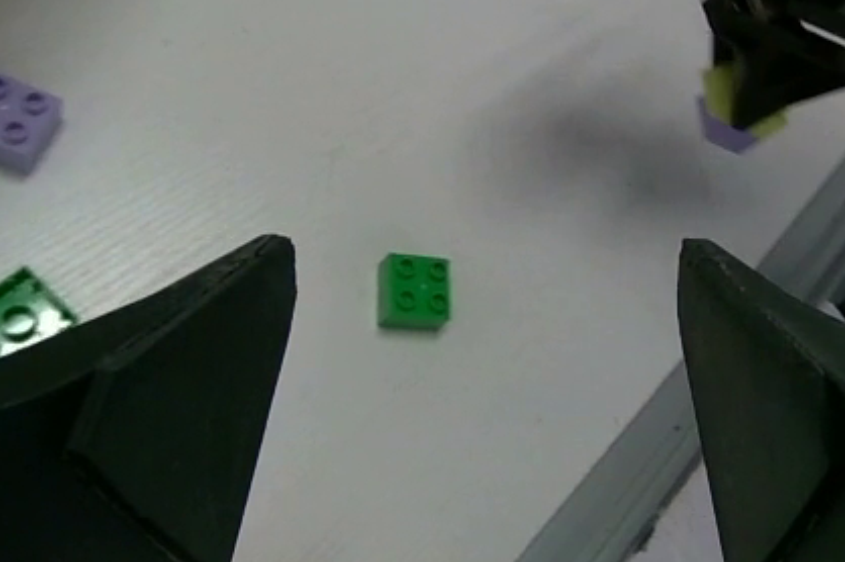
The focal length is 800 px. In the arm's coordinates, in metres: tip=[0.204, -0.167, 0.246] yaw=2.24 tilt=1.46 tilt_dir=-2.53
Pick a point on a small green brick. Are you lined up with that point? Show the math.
Small green brick: pixel (415, 300)
Spot straight below the gripper: (246, 473)
Gap right in the picture ≈ 0.062 m
Gap up in the picture ≈ 0.081 m
Picture right, in the arm's axes = (cos(yaw), sin(yaw)) = (cos(2.24), sin(2.24)) = (-0.620, 0.784)
Picture up, in the arm's axes = (-sin(yaw), cos(yaw)) = (-0.784, -0.620)
Move = gap right × picture right + gap up × picture up = 0.062 × (-0.620, 0.784) + 0.081 × (-0.784, -0.620) = (-0.102, -0.002) m
Target = tip + move = (0.204, -0.167) + (-0.102, -0.002) = (0.102, -0.169) m
Length of the move = √((-0.102)² + (-0.002)²) = 0.102 m
Lined up (within 0.02 m)? 0.102 ≥ 0.02, so no
